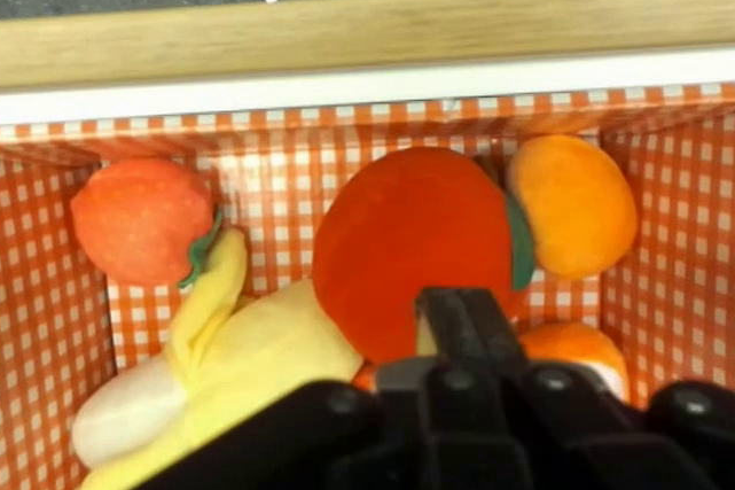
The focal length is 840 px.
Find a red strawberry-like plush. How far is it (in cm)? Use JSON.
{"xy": [143, 215], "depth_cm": 31.4}
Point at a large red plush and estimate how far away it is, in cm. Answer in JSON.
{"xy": [414, 226], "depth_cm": 25.8}
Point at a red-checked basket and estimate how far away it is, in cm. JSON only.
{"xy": [62, 327], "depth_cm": 33.5}
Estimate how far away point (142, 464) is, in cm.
30.1
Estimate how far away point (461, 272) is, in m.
0.254
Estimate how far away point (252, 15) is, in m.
0.232
